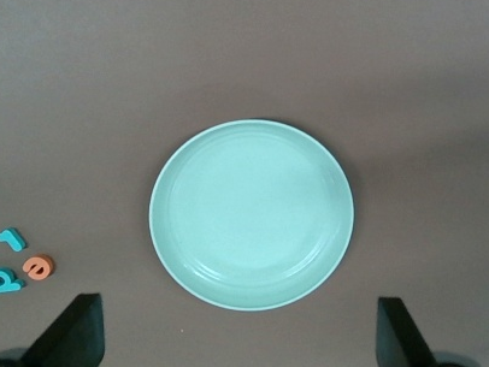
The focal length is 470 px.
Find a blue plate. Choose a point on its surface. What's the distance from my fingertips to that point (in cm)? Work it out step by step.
Where the fingertips would meet: pixel (244, 307), depth ≈ 16.4 cm
Blue plate: pixel (252, 205), depth ≈ 47.5 cm
Ahead = object depth - fingertip depth = 47.5 - 16.4 = 31.1 cm
Right of the fingertips ≈ -1.2 cm
Down from the fingertips ≈ 0.9 cm
Total distance = √(ahead² + right² + down²) = √(31.1² + (-1.2)² + 0.9²) = 31.1 cm
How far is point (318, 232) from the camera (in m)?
0.481
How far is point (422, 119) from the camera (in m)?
0.466
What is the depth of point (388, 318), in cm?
13.2
